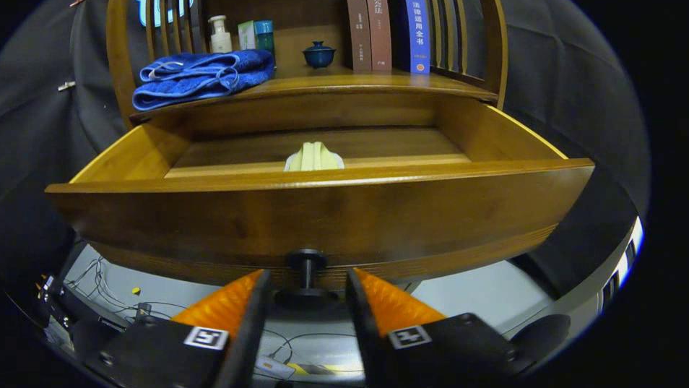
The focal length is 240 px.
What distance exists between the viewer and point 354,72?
0.354 meters

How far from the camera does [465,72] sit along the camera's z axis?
316mm

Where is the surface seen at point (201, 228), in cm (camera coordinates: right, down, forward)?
(-9.0, 2.7, 13.0)

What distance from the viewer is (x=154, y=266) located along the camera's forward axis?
150mm

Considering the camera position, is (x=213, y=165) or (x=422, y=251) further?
(x=213, y=165)

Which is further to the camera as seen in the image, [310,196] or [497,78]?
[497,78]

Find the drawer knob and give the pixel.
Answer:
(305, 264)

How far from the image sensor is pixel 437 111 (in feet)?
1.312

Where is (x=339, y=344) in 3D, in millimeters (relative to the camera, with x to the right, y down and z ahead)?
(8, 562, 622)

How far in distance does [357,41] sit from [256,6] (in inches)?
12.11

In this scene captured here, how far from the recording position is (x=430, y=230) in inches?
5.81

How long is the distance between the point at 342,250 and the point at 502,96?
308mm

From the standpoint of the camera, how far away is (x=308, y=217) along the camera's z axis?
131mm

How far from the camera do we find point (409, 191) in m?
0.126

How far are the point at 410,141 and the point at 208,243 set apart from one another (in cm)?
33.4

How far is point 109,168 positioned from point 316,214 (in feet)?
0.843

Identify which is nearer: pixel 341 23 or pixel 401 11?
pixel 401 11

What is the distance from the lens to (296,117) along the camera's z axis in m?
0.385
